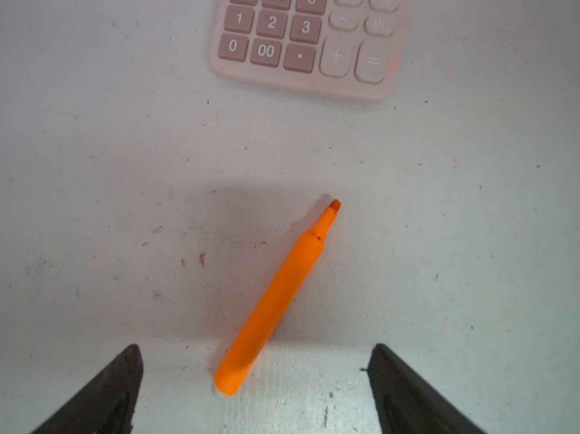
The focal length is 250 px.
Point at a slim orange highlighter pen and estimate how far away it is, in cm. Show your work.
Position in the image: (232, 372)
Edge pixels: (220, 391), (337, 200)
Size in the image = sqrt((337 - 220)^2 + (391 - 200)^2) = 224 px
True size: about 12.0 cm
Distance = focal length * true size / size in the image = 250 * 12.0 / 224 = 13.4 cm
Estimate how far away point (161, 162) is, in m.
0.169
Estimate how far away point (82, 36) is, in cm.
18.7
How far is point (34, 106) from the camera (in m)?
0.183
